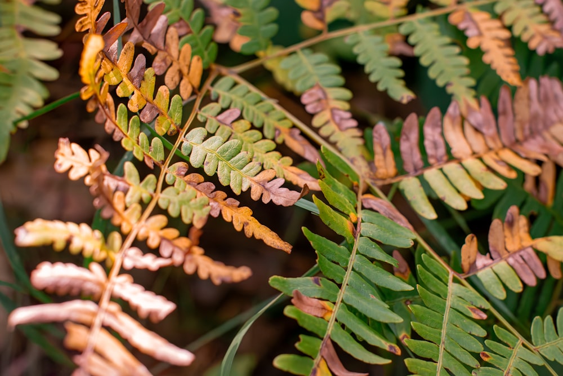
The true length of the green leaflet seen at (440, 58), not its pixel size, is 6.4 cm.
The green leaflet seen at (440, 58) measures 2.3 cm across.
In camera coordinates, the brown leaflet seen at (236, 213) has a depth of 23.4 cm.
